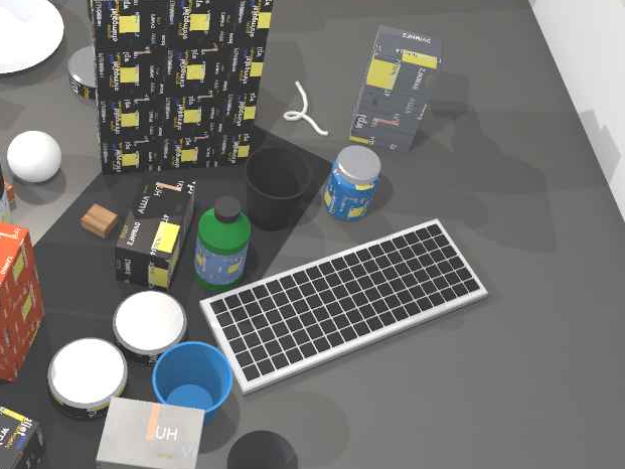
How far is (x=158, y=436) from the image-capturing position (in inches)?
29.87

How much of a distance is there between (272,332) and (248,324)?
31 millimetres

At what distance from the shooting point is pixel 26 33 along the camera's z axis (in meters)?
1.238

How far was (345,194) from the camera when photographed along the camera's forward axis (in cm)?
109.4

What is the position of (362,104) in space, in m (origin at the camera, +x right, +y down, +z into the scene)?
(0.071, -0.185, 1.169)

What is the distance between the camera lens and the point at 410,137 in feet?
3.964

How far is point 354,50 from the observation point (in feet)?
4.415

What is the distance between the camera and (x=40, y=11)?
125.3 cm

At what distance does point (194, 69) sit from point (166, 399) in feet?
1.276

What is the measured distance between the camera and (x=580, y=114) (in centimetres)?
134.3

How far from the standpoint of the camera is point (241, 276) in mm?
1053

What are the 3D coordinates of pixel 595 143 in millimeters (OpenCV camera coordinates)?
(447, -144, 1302)

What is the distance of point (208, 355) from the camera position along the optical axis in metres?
0.920

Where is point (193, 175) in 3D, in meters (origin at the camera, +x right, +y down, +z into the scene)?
(-0.164, -0.081, 1.143)
